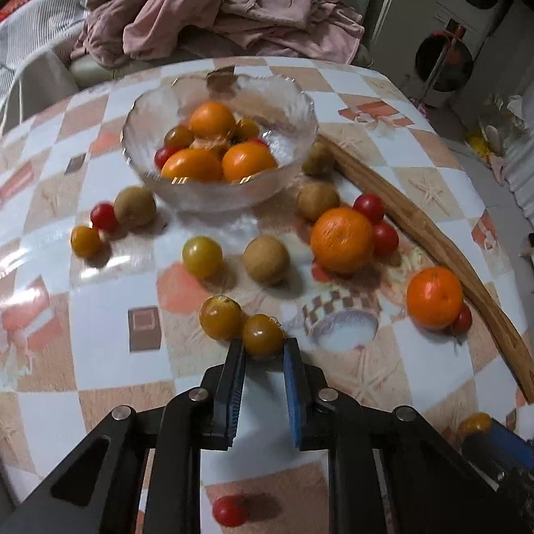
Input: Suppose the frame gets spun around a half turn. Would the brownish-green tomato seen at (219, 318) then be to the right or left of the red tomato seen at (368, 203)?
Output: Right
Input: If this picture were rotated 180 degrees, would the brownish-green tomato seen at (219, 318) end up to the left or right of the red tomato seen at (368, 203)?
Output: Right
